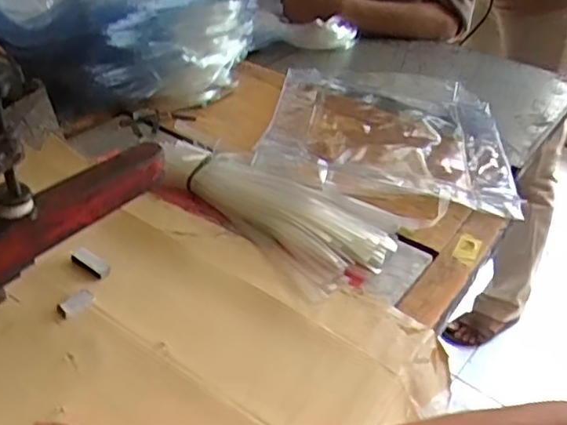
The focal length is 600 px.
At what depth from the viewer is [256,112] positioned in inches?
30.26

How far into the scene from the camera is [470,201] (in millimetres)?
601

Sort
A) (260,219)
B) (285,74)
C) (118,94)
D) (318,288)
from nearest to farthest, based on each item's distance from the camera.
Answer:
(318,288) < (260,219) < (118,94) < (285,74)

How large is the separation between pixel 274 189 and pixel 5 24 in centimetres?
44.1

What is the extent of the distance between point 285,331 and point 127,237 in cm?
16.4

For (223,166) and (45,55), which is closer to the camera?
(223,166)

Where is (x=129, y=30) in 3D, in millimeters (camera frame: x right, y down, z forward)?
(-173, -203, 674)

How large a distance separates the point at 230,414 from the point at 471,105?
1.938 ft

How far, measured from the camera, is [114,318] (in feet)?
1.460

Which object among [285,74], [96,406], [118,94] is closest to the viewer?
[96,406]

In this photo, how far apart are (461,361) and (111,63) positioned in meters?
1.257

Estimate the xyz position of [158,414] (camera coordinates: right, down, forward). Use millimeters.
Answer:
(-80, 130, 386)

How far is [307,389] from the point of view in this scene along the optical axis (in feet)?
1.327

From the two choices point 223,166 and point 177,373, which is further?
point 223,166

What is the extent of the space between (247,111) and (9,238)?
435mm

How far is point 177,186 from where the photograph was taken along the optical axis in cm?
57.0

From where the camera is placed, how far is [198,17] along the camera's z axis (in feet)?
2.323

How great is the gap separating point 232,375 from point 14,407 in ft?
0.462

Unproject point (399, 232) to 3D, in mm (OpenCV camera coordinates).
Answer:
(106, 18, 553)

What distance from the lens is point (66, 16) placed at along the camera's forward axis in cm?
69.3

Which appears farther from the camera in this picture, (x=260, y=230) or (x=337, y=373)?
(x=260, y=230)

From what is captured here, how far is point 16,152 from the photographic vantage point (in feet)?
1.184

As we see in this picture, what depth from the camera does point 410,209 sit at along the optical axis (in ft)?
1.951
